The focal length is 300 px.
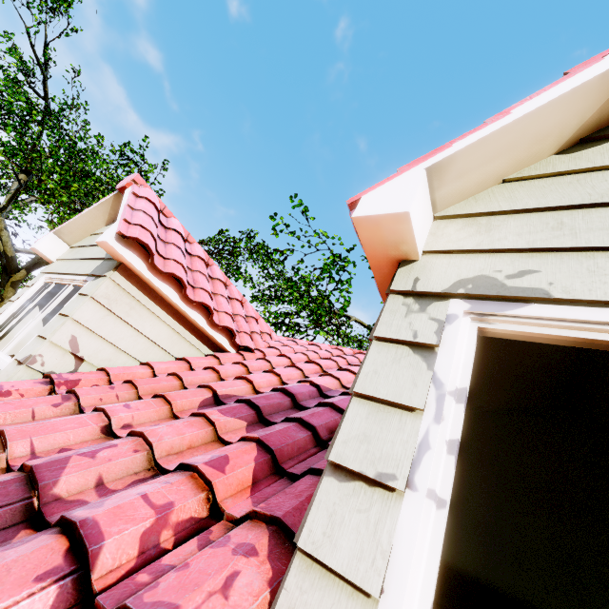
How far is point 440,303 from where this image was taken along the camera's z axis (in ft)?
4.06

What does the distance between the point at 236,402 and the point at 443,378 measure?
184 centimetres

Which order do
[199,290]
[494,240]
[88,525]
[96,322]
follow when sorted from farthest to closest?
[199,290], [96,322], [494,240], [88,525]

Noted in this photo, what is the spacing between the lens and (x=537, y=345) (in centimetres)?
272

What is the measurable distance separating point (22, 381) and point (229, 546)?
2.46 meters

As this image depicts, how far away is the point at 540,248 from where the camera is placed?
119cm

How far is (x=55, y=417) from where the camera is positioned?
206cm

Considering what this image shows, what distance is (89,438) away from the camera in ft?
5.93

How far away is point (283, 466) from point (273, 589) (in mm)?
744

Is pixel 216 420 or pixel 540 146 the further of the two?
pixel 216 420

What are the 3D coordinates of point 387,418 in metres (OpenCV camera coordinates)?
(0.28, 0.39, 1.04)

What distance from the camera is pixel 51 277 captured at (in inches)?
152

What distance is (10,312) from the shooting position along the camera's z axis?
377 cm

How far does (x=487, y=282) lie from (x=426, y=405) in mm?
558

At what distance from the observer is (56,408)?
2104 millimetres

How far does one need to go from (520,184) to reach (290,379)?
2670 millimetres

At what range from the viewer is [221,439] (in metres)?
1.93

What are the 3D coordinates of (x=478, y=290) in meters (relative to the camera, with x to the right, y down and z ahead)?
(0.68, -0.05, 1.18)

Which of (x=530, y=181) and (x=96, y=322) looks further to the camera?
(x=96, y=322)

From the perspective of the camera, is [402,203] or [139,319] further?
[139,319]

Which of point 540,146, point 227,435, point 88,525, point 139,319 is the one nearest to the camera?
point 88,525

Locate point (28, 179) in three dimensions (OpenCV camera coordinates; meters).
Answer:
(-25.04, -11.33, 27.58)

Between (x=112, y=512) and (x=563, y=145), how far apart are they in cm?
251
